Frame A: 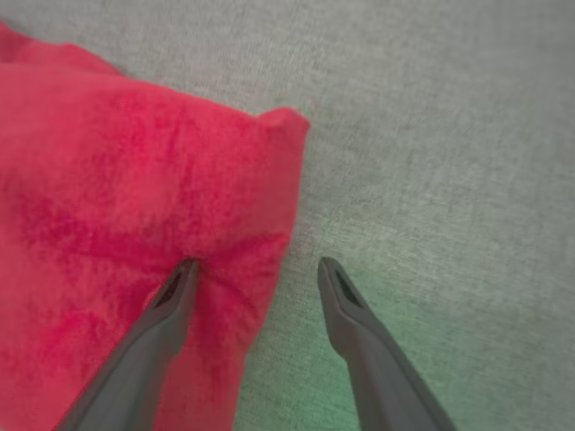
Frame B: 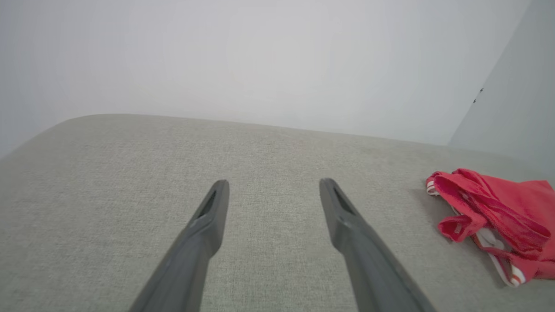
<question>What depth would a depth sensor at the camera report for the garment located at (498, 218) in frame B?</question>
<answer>I'd say 9.3 inches.</answer>
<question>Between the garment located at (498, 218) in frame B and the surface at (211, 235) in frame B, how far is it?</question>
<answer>I'd say 12.0 inches.</answer>
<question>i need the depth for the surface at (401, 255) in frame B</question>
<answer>9.1 inches.</answer>
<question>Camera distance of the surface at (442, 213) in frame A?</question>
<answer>Approximately 4.8 inches.</answer>
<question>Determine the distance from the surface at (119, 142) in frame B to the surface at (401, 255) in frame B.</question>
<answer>Somewhere around 15.8 inches.</answer>
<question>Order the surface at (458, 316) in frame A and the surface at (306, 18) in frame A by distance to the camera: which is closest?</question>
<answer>Pretty sure it's the surface at (458, 316) in frame A.</answer>
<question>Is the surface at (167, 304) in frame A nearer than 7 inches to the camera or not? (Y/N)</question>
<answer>Y</answer>
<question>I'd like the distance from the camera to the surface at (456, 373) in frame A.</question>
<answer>The camera is 4.4 inches from the surface at (456, 373) in frame A.</answer>
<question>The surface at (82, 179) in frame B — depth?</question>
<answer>I'd say 10.5 inches.</answer>
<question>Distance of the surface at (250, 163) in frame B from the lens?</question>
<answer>Approximately 12.8 inches.</answer>
